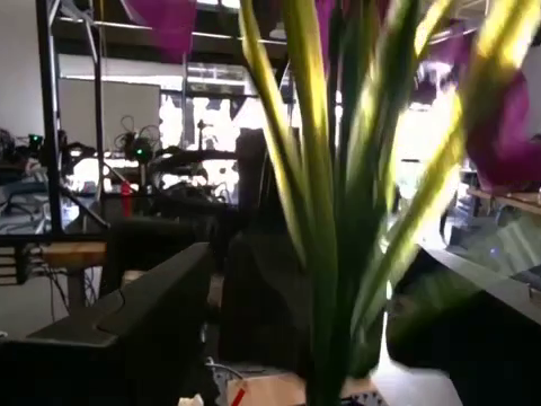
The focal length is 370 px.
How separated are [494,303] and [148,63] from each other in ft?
15.642

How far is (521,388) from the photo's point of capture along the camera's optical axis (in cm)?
6.4

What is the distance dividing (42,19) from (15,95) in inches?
105.38

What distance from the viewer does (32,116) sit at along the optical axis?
11.999 ft

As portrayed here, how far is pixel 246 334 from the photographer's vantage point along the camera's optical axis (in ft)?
0.518

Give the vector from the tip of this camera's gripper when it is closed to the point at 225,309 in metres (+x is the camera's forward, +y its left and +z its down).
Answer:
(0.054, 0.035, 0.029)

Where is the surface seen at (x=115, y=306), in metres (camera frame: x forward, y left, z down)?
(0.068, 0.028, 0.019)

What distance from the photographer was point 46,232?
5.177ft

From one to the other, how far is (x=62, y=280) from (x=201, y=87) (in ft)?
9.992

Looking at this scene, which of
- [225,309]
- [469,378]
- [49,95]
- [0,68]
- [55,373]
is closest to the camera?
[55,373]

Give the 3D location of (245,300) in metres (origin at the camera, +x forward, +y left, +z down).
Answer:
(0.160, 0.011, 0.042)

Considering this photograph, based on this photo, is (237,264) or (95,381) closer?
(95,381)

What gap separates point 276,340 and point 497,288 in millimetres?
99

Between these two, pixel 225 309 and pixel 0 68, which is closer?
pixel 225 309

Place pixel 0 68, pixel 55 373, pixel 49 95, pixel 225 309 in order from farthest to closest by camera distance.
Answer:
1. pixel 0 68
2. pixel 49 95
3. pixel 225 309
4. pixel 55 373

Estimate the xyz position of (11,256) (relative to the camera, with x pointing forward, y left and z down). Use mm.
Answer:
(1529, 1059, 219)

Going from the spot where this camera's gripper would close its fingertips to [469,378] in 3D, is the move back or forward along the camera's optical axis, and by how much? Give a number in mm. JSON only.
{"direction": "back", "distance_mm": 30}

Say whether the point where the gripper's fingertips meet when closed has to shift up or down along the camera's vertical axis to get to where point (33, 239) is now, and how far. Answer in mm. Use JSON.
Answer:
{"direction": "down", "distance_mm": 134}

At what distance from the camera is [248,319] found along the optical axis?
0.519ft

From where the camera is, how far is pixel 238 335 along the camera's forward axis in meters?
0.159

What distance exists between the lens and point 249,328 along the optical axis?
0.517 ft

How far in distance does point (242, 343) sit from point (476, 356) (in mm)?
103

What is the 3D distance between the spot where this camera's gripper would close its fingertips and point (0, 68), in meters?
4.599

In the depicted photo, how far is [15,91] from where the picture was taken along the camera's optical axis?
364.3 cm

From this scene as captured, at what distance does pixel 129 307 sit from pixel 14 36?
4615 millimetres

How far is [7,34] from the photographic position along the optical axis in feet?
11.810
